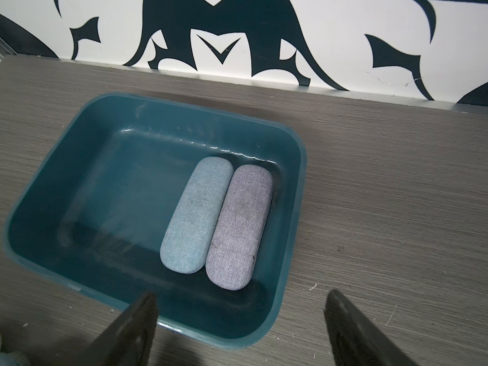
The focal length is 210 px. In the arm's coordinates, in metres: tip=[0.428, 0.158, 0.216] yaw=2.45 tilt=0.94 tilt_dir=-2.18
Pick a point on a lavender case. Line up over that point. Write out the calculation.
Lavender case: at (239, 227)
Where the gripper would land: (261, 298)
Error right in the picture ≈ -0.024 m
Error up in the picture ≈ 0.072 m
Picture right, in the arm's axes = (cos(yaw), sin(yaw)) = (cos(2.45), sin(2.45)) = (-0.770, 0.638)
Picture up, in the arm's axes = (-sin(yaw), cos(yaw)) = (-0.638, -0.770)
Move = error right × picture right + error up × picture up = -0.024 × (-0.770, 0.638) + 0.072 × (-0.638, -0.770) = (-0.027, -0.071) m
Target = tip + move = (0.428, 0.158) + (-0.027, -0.071) = (0.401, 0.087) m
Distance to move = √((-0.027)² + (-0.071)²) = 0.076 m
Lined up before the move (within 0.02 m)? 0.076 ≥ 0.02, so no
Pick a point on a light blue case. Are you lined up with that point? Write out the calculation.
Light blue case: at (197, 214)
Where the gripper would land: (261, 298)
Error right in the picture ≈ -0.080 m
Error up in the picture ≈ 0.089 m
Picture right, in the arm's axes = (cos(yaw), sin(yaw)) = (cos(2.45), sin(2.45)) = (-0.770, 0.638)
Picture up, in the arm's axes = (-sin(yaw), cos(yaw)) = (-0.638, -0.770)
Move = error right × picture right + error up × picture up = -0.080 × (-0.770, 0.638) + 0.089 × (-0.638, -0.770) = (0.005, -0.120) m
Target = tip + move = (0.428, 0.158) + (0.005, -0.120) = (0.433, 0.038) m
Distance to move = √(0.005² + (-0.120)²) = 0.120 m
Lined up (within 0.02 m)? 0.120 ≥ 0.02, so no
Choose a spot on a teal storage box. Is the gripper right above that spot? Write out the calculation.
Teal storage box: at (110, 191)
Where the gripper would land: (261, 298)
Error right in the picture ≈ -0.238 m
Error up in the picture ≈ 0.139 m
Picture right, in the arm's axes = (cos(yaw), sin(yaw)) = (cos(2.45), sin(2.45)) = (-0.770, 0.638)
Picture up, in the arm's axes = (-sin(yaw), cos(yaw)) = (-0.638, -0.770)
Move = error right × picture right + error up × picture up = -0.238 × (-0.770, 0.638) + 0.139 × (-0.638, -0.770) = (0.095, -0.259) m
Target = tip + move = (0.428, 0.158) + (0.095, -0.259) = (0.523, -0.101) m
Distance to move = √(0.095² + (-0.259)²) = 0.276 m
Lined up (within 0.02 m)? 0.276 ≥ 0.02, so no
